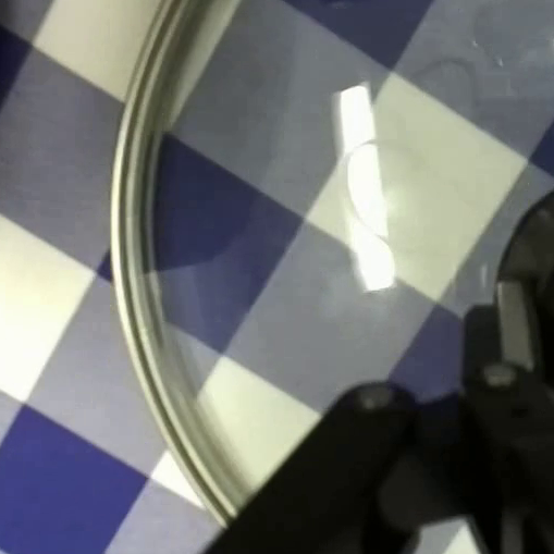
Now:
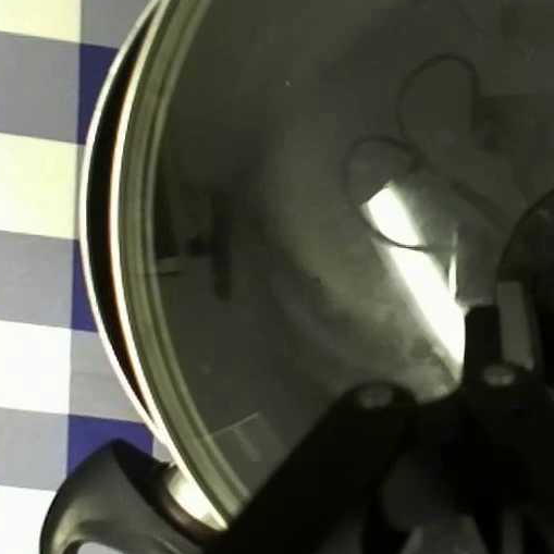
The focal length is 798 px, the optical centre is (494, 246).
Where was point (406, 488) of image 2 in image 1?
on the gripper
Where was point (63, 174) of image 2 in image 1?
out of view
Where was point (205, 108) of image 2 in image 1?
out of view
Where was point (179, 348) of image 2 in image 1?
out of view
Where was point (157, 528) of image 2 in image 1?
out of view
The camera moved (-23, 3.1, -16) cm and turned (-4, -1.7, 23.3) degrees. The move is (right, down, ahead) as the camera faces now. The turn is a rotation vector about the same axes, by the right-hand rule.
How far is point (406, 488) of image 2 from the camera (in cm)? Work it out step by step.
Match in image 1: it moves with the camera, so can't triangulate
Depth by eye ~ 11.2 cm
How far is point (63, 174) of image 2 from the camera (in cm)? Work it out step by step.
Match in image 1: out of view, so can't triangulate
Depth by eye ~ 34.9 cm
